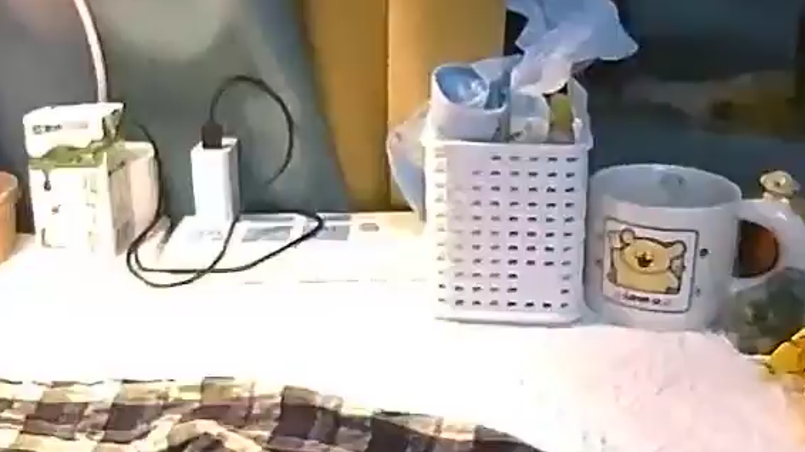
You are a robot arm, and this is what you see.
Hey, how wide's the white basket at (499, 205), in mm? Digits only.
=> 93
What's the distance from my viewpoint to the mug at (673, 250), in mm? Digits only.
=> 508
